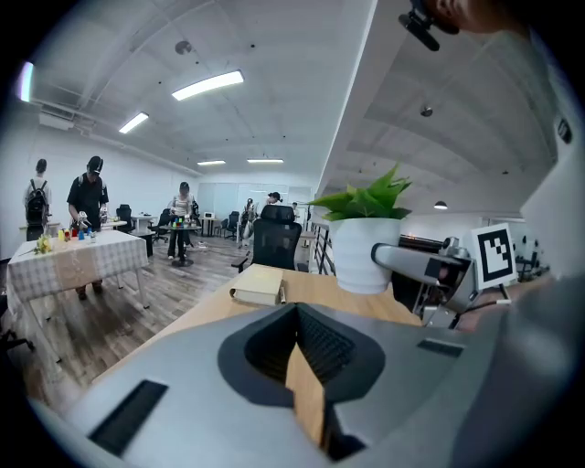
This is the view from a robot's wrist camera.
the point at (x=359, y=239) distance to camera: 6 inches
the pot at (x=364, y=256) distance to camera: 6 inches
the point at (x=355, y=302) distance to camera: 19 inches
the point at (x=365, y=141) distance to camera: 126 inches
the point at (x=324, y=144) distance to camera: 158 inches
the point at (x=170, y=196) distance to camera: 162 inches
